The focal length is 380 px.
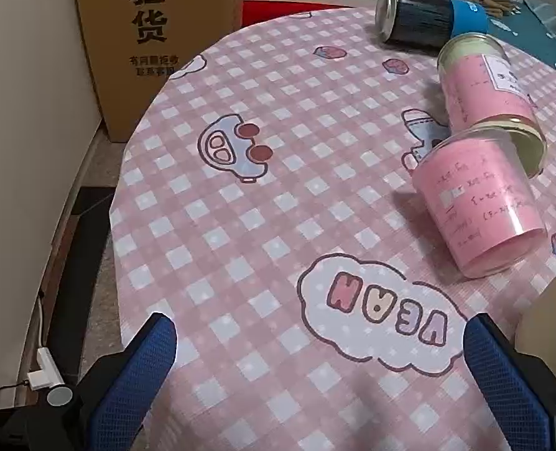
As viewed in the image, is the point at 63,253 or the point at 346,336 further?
the point at 63,253

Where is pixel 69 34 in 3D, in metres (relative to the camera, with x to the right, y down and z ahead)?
(-0.598, -0.518, 0.854)

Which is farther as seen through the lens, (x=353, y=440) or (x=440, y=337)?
(x=440, y=337)

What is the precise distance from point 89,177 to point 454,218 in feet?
3.988

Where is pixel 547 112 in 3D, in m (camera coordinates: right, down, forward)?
(0.287, -0.121, 0.322)

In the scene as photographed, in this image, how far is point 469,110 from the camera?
22.3 cm

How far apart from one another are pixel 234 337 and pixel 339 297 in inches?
2.31

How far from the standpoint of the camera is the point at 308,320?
0.189m

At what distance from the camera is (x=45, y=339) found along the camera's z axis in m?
0.841

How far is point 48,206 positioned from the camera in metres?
0.898

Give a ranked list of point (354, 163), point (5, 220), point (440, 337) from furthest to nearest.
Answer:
1. point (5, 220)
2. point (354, 163)
3. point (440, 337)

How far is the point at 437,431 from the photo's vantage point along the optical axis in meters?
0.154

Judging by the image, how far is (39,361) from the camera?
30.56 inches

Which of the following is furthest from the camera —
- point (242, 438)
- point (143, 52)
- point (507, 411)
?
point (143, 52)

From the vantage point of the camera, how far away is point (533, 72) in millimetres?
376

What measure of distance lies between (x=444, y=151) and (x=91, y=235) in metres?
1.062

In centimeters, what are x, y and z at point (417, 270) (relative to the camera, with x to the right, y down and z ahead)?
(8.0, 2.6, 20.9)

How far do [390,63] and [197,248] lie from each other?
266 mm

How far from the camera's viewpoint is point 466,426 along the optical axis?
155mm

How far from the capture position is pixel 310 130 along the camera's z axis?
10.78 inches

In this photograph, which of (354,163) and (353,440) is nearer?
(353,440)

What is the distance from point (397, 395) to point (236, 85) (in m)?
0.259

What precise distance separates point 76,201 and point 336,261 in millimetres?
1116
